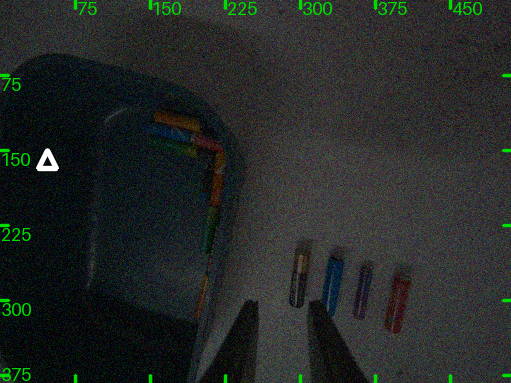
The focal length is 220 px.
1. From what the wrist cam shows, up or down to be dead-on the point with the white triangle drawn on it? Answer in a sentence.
Shift up, then it points at the point with the white triangle drawn on it.
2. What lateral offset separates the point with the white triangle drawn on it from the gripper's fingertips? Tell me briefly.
It comes to 0.170 m left.
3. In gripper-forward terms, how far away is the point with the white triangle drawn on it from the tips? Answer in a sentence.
The point with the white triangle drawn on it is 0.086 m ahead.
